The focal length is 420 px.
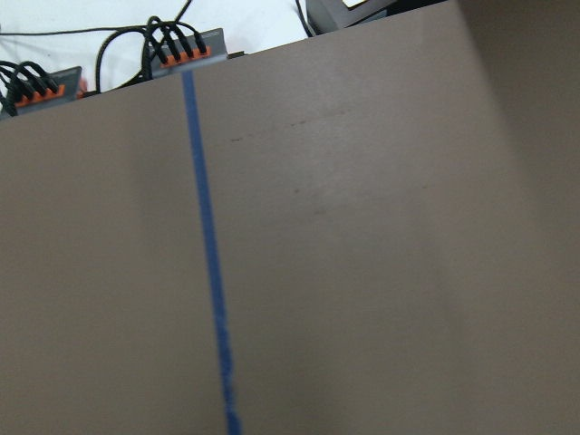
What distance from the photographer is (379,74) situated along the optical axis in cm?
35.8

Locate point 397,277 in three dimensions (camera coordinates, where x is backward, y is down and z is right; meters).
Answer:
(-0.314, 0.046, 0.080)

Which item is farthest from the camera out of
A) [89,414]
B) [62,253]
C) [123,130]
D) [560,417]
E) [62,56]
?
[62,56]

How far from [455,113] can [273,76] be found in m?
0.157

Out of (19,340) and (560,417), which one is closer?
(560,417)

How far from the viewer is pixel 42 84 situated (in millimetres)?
460

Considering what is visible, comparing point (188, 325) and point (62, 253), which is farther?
point (62, 253)

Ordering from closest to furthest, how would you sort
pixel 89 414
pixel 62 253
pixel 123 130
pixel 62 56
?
pixel 89 414, pixel 62 253, pixel 123 130, pixel 62 56

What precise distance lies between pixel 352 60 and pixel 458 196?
14.8cm

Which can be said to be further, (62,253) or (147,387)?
(62,253)

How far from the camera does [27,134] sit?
380 mm

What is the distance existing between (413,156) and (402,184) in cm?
2.6

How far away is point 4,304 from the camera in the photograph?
0.342 meters

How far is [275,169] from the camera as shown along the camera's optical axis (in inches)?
13.66

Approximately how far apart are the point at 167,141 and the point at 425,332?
10.22 inches

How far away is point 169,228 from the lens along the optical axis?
34.3 centimetres

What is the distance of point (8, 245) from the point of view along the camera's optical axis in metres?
0.355

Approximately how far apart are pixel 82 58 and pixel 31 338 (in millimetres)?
349

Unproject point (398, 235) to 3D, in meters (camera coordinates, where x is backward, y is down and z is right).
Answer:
(-0.322, 0.015, 0.082)

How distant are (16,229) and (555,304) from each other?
43.1cm

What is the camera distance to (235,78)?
0.372m

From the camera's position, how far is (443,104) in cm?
34.5

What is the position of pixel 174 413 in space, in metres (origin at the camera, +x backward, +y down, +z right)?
(-0.307, 0.145, -0.086)
